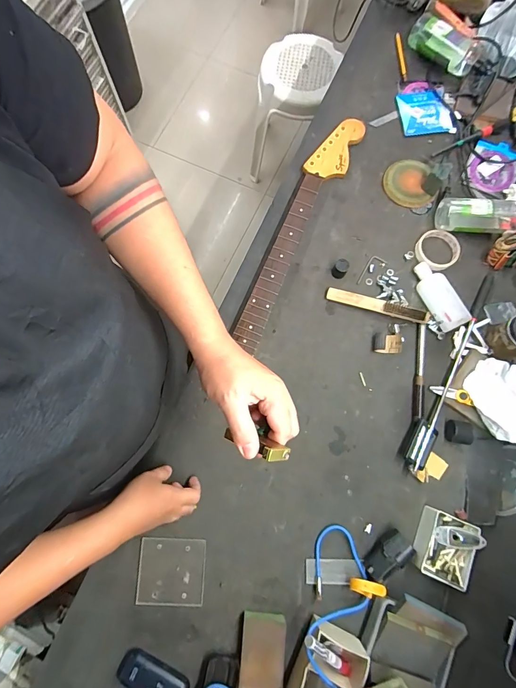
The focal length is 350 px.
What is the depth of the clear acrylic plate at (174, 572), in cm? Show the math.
Endpoints: (137, 572), (204, 572)
Physical size ≈ 11.6 cm
Size in pixels = 204 - 137 = 67 px
Distance = focal length * physical size / size in pixels = 350 * 11.6 / 67 = 60.6 cm
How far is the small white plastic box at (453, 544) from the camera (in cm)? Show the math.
Endpoints: (420, 519), (485, 547)
Physical size ≈ 11.9 cm
Size in pixels = sqrt((485 - 420)^2 + (547 - 519)^2) = 71 px
Distance = focal length * physical size / size in pixels = 350 * 11.9 / 71 = 58.7 cm
